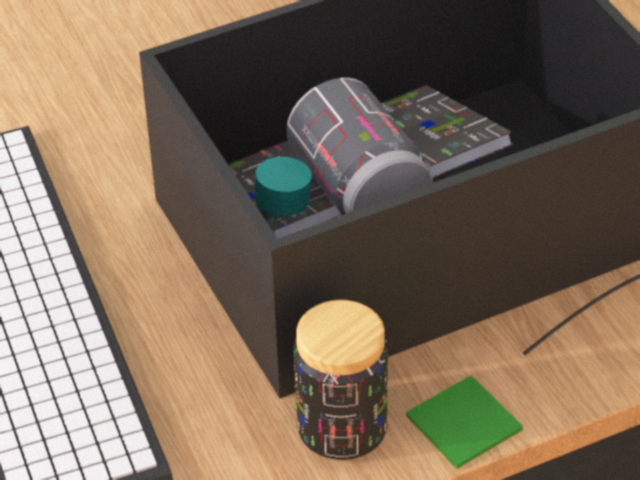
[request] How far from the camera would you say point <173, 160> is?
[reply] ~1.61 m
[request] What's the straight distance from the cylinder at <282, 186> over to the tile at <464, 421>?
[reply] ~0.23 m
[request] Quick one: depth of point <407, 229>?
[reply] ~1.48 m
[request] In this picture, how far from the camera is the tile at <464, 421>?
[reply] ~1.52 m
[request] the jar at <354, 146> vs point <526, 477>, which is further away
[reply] point <526, 477>
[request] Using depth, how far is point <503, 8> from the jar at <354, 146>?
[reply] ~0.30 m
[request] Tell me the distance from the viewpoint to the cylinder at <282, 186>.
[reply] ~1.52 m
